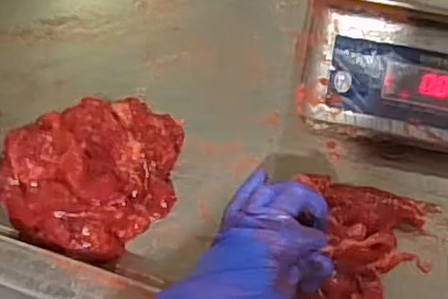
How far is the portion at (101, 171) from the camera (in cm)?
56.5
